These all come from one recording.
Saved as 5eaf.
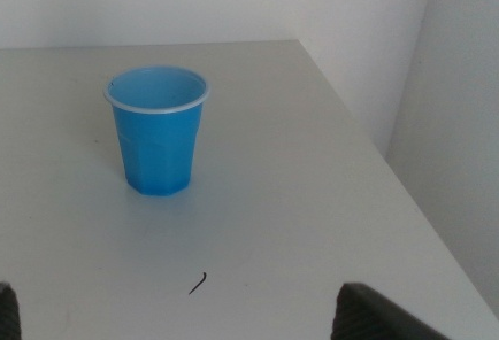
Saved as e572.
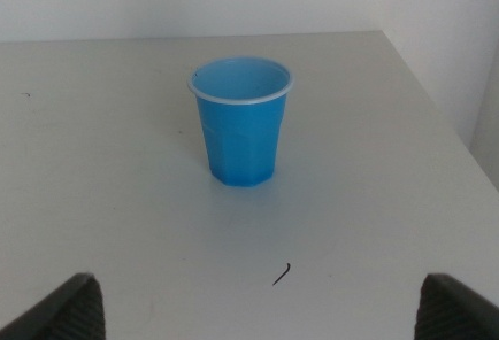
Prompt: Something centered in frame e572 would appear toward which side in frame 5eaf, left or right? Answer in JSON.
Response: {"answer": "left"}

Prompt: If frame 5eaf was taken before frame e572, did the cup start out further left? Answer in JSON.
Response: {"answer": "yes"}

